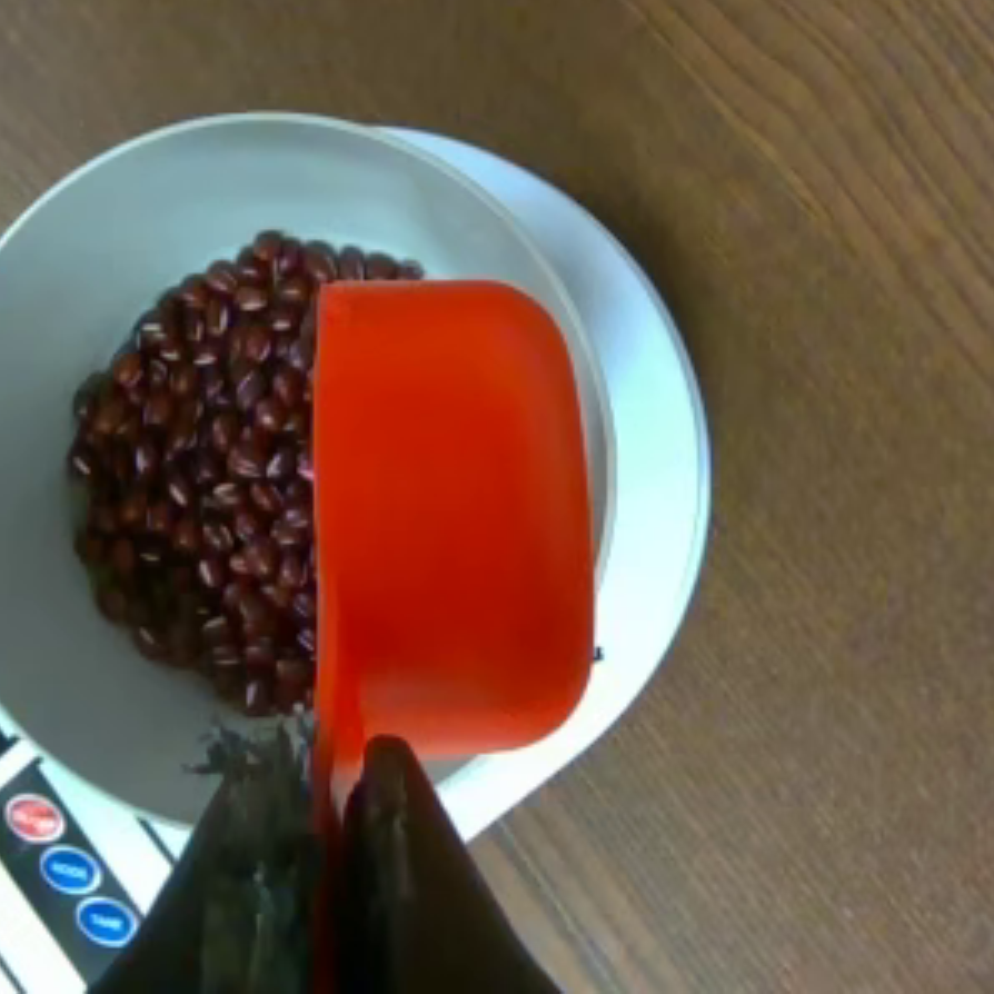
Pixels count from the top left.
Suppose someone pokes the beans so it slides left in the picture; does it go toward the centre or away from the centre of the frame?
Answer:
Away from the centre
Pushing the beans from its left side in the image, would it travel toward the middle or the edge of the photo?
Answer:
The middle
